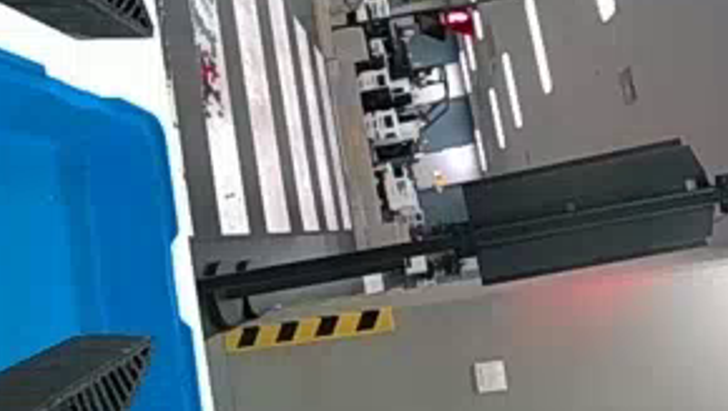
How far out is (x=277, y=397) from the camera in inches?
99.20

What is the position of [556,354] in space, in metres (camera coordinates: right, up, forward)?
(0.813, -0.633, 2.360)

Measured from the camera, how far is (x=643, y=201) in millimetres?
1625

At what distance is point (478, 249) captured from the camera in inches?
67.05

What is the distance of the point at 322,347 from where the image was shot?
8.212 feet

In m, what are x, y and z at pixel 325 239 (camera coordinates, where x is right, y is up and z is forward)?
(-0.377, -0.318, 5.217)

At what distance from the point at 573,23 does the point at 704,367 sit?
3888mm

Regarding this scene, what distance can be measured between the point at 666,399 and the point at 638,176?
113.5cm

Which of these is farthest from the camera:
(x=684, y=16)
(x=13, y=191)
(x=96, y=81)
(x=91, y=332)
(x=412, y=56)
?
(x=412, y=56)

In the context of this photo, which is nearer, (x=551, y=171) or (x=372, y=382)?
(x=551, y=171)

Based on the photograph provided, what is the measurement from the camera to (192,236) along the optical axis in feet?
7.943

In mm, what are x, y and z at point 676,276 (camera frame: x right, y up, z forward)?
(1298, -296, 2305)

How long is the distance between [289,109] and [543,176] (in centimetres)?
324.1

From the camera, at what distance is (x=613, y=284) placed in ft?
7.678

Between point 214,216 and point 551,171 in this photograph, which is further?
point 214,216

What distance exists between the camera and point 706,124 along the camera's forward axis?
10.644ft

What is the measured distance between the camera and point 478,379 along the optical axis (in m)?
2.399

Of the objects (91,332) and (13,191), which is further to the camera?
(91,332)

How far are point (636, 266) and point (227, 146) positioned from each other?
2.138m

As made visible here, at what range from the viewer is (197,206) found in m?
2.535

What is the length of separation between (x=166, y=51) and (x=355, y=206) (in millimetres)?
5012

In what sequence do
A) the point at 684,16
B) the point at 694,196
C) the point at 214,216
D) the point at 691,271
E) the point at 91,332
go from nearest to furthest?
the point at 91,332
the point at 694,196
the point at 691,271
the point at 214,216
the point at 684,16

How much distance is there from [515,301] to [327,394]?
93.5cm
